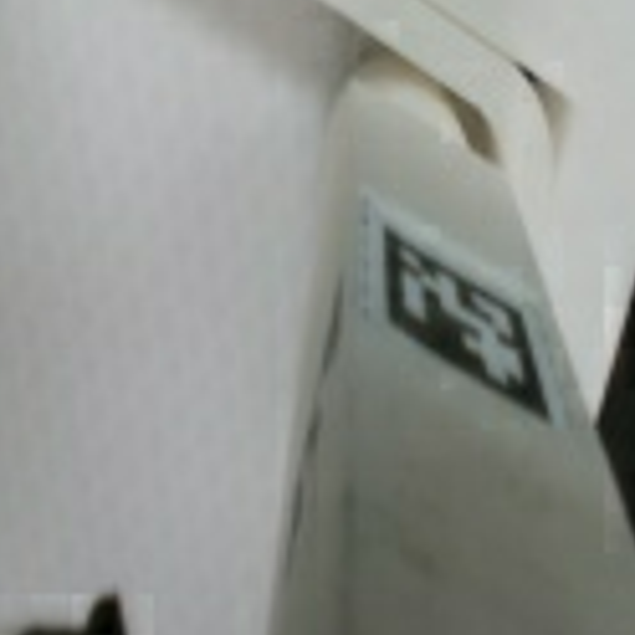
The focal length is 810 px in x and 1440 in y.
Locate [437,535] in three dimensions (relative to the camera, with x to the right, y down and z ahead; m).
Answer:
(0.010, 0.010, 0.065)

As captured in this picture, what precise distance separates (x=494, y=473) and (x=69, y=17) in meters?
0.129

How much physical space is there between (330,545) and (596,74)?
10.6 centimetres

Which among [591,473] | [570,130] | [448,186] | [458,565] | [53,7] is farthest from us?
[53,7]

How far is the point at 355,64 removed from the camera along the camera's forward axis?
0.572 feet

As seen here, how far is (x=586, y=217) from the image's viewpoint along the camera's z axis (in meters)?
0.154

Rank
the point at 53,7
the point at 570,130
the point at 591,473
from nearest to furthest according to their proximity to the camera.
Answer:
1. the point at 591,473
2. the point at 570,130
3. the point at 53,7

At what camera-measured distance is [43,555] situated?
201 mm

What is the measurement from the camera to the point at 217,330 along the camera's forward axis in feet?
0.619

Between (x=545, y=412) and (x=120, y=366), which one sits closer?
(x=545, y=412)

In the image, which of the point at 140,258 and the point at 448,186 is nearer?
the point at 448,186

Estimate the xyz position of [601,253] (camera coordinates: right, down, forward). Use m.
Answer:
(0.056, -0.007, 0.155)

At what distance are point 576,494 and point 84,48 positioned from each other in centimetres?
13.0

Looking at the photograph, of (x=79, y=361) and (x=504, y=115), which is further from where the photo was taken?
(x=79, y=361)

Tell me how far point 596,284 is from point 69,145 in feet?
0.370

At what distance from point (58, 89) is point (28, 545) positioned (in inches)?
2.46

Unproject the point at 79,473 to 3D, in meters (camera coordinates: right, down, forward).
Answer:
(-0.055, 0.020, 0.196)

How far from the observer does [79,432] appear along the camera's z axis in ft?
0.638

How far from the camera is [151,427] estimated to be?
19.4 centimetres

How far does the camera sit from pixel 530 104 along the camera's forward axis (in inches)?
5.84

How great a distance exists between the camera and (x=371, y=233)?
10.2 cm

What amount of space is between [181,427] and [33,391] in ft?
0.108

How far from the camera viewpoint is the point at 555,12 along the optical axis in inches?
5.78
